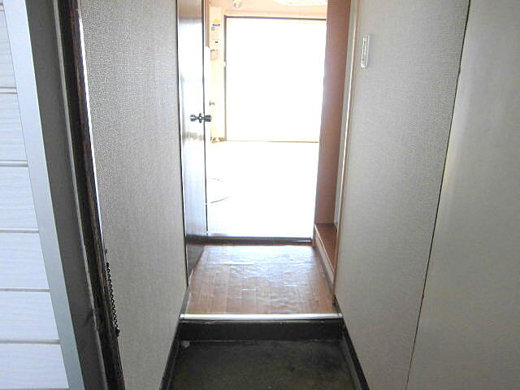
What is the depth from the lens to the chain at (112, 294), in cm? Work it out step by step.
Edge pixels: (105, 261), (117, 336)
Actual size parallel to the image plane ≈ 19.2 cm
Size in the image = √((117 − 105)² + (336 − 261)²) = 76 px
Focal length ≈ 390 px
Depth = focal length × actual size / size in the image = 390 × 19.2 / 76 = 98.5 cm
